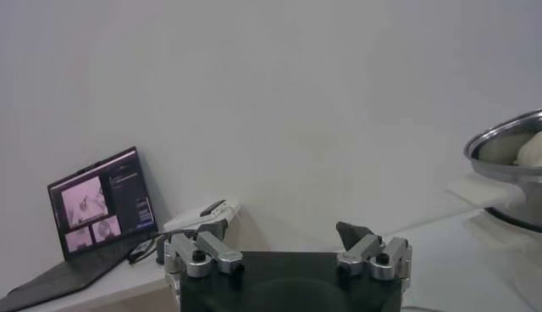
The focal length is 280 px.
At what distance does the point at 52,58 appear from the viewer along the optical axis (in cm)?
80.3

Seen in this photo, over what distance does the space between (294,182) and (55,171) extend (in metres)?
0.760

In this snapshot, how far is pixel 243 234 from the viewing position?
30.40 inches

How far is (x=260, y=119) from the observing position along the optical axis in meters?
0.704

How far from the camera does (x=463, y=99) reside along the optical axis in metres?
0.603

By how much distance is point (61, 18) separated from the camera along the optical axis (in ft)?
2.544

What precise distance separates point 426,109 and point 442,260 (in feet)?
1.046

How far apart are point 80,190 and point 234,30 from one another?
65.4 centimetres

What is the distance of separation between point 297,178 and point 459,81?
1.379 ft

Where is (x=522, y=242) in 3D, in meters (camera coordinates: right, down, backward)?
(0.281, 0.096, -0.309)

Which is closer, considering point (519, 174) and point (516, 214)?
point (519, 174)

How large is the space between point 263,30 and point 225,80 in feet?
0.502

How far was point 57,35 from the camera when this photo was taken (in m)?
0.787

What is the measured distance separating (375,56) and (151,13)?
572 millimetres

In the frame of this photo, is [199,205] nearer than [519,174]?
No

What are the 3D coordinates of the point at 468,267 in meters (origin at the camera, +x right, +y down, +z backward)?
(0.343, 0.192, -0.481)

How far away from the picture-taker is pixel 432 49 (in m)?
0.598

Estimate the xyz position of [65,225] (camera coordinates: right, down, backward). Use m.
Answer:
(-0.638, 0.209, -0.850)

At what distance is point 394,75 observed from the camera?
62.3cm

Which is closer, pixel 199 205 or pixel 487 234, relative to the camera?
pixel 487 234

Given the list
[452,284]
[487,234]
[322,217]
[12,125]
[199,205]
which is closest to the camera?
[487,234]

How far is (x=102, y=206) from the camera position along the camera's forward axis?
2.678ft

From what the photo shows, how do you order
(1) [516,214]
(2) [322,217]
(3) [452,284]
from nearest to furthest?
(1) [516,214]
(3) [452,284]
(2) [322,217]
